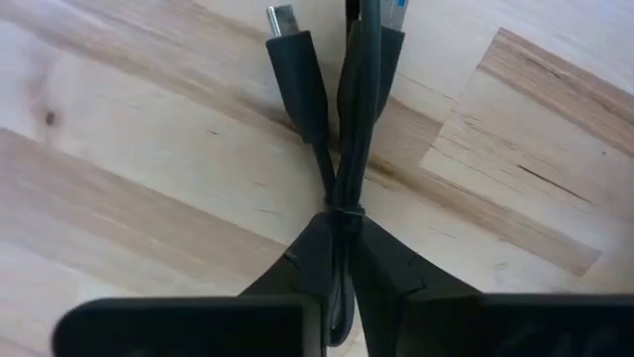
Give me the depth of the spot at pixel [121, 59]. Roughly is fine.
94mm from the camera.

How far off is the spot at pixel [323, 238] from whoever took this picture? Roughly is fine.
About 85mm from the camera.

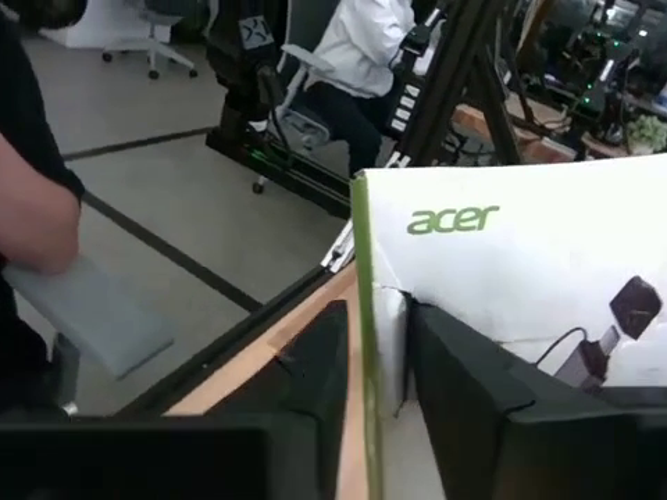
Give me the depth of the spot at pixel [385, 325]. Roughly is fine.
100mm from the camera.

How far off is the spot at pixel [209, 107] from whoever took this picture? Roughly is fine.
About 3039mm from the camera.

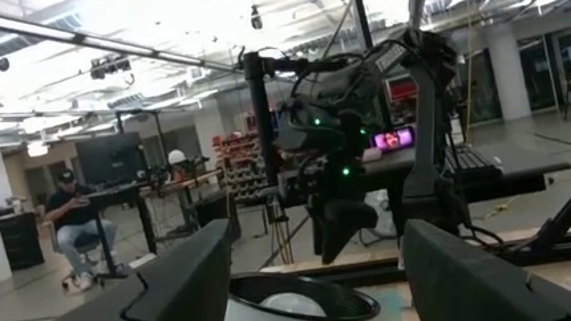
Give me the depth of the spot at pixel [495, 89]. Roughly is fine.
4804mm from the camera.

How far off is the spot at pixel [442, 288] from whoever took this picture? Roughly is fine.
About 86mm from the camera.

